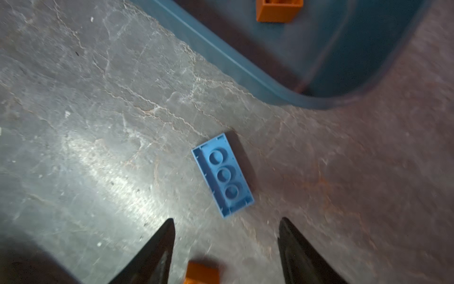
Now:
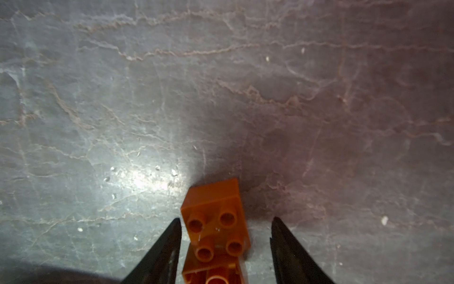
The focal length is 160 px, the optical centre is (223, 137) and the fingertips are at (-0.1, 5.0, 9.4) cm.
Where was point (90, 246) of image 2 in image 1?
[95, 259]
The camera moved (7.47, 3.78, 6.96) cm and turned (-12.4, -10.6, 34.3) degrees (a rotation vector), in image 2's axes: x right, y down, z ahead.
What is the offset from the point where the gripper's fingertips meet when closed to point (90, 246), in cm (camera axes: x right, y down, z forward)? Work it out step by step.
In image 1: (95, 259)
Lens distortion: small
Without the rotation = (95, 259) rotated by (12.4, 10.6, -34.3) degrees = (210, 237)
Disparity in x = 210 - 90 = 120 px
Pixels from centre = 210 - 223 = -13 px
Depth = (focal length * move right - pixels from centre * move ahead) / disparity = (160 * 7.47 - (-13) * 6.96) / 120 = (1195.2 - (-90.48)) / 120 = 1285.68 / 120 = 10.7 cm
Right of the camera: about -9.0 cm
Down from the camera: about 6.9 cm
From the fingertips = (right, down, depth) - fingertips = (-9.0, 6.9, 10.7) - (-0.1, 5.0, 9.4) = (-8.9, 1.9, 1.3) cm
Between the fingers? no
